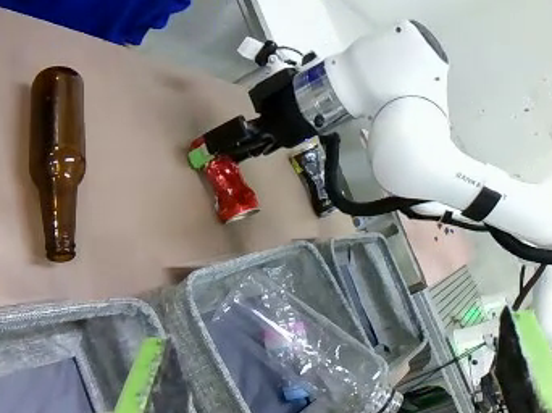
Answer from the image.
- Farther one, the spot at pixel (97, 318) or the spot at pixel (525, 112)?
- The spot at pixel (525, 112).
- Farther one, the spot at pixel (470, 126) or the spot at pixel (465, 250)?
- The spot at pixel (470, 126).
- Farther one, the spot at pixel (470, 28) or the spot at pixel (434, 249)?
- The spot at pixel (470, 28).
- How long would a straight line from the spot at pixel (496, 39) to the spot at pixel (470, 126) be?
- 1.8 ft.
